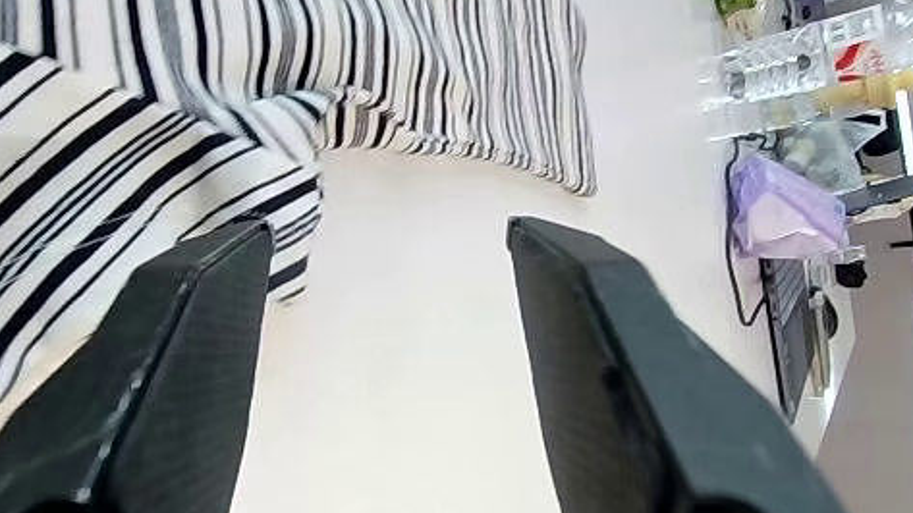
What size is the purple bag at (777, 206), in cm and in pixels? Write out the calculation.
True size ~ 12.2 cm
Edges: (734, 206), (844, 206)
Size in the image = 844 - 734 = 110 px
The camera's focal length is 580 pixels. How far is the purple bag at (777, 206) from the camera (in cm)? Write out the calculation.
Depth = focal length * true size / size in the image = 580 * 12.2 / 110 = 64.3 cm
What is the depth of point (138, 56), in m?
0.140
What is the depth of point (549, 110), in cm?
31.6
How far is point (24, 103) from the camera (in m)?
0.120
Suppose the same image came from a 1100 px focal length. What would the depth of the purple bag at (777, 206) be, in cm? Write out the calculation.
Depth = focal length * true size / size in the image = 1100 * 12.2 / 110 = 122.0 cm
